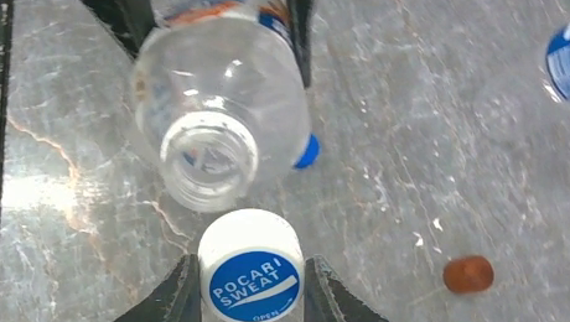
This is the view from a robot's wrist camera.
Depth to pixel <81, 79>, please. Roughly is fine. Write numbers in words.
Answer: forty-two centimetres
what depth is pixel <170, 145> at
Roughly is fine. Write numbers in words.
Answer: seventeen centimetres
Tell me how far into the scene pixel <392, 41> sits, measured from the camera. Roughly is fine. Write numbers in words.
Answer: fifty-one centimetres
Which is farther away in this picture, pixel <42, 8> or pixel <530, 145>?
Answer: pixel <530, 145>
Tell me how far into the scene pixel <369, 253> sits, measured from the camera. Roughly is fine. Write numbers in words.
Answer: forty-four centimetres
